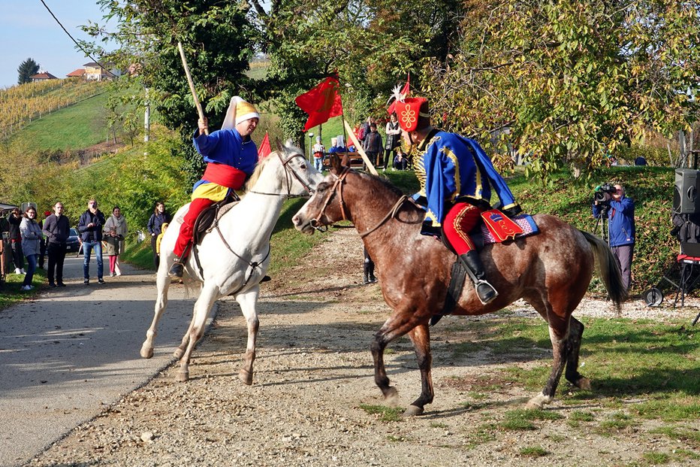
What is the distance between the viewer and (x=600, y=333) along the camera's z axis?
11.1 meters

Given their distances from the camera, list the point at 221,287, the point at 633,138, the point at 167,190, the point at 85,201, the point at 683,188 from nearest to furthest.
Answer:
the point at 221,287 < the point at 683,188 < the point at 633,138 < the point at 167,190 < the point at 85,201

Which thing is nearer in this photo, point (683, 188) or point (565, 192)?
point (683, 188)

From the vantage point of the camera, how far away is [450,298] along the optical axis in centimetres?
708

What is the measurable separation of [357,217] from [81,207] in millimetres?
49046

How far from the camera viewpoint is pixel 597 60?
15383mm

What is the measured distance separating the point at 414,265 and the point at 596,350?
4.11 meters

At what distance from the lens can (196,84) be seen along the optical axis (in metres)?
21.6

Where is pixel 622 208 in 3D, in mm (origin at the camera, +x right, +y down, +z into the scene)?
(5337, -486, 14625)

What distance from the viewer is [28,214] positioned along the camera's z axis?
1903 cm

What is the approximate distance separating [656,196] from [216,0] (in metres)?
13.3

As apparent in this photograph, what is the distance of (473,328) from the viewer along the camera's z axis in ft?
39.7

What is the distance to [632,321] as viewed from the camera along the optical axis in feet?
40.6

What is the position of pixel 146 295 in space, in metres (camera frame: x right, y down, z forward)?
(-4.60, 1.40, 16.81)

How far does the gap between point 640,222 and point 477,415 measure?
39.2 feet

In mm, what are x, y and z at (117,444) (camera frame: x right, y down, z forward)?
(-1912, 1730, 6137)

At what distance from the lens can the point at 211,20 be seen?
799 inches

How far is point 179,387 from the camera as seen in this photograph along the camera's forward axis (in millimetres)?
8180

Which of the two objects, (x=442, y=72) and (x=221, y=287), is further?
(x=442, y=72)

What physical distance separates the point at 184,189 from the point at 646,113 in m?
17.6

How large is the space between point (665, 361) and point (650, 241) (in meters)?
7.77

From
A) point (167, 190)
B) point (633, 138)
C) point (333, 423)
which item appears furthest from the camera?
point (167, 190)
